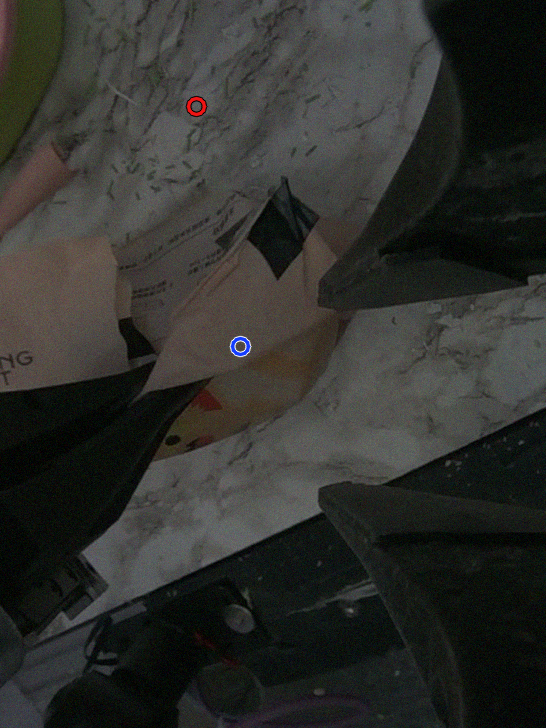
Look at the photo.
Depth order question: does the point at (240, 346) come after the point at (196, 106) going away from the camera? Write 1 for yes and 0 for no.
0
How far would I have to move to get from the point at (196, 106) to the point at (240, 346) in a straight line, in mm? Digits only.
202
